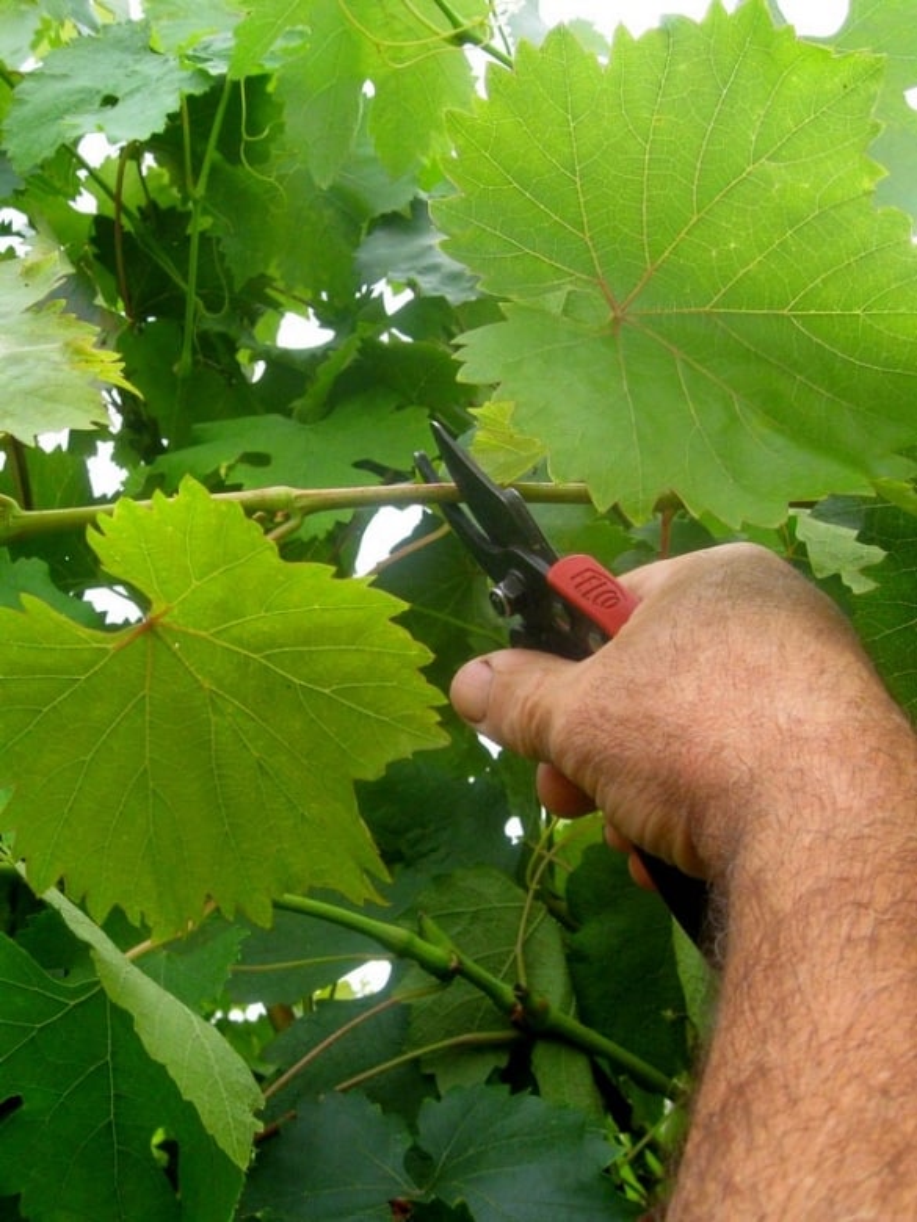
(1) Ignore everything else; how wide is the vine branch at [491, 986]?
Solution: Around 0.008 m, I'd say.
(2) Along whichever side is longest, how long is the pruning shears at [546, 605]?
Solution: Around 0.207 m long.
(3) Give the depth of the vine branch at [491, 986] relative to the camera.
Solution: Depth: 0.913 m.
(4) depth of the pruning shears at [546, 605]
Solution: I'd estimate 0.835 m.
(5) How far back from the lens is the large green leaf at [447, 1169]?
Solution: Roughly 0.868 m from the viewpoint.
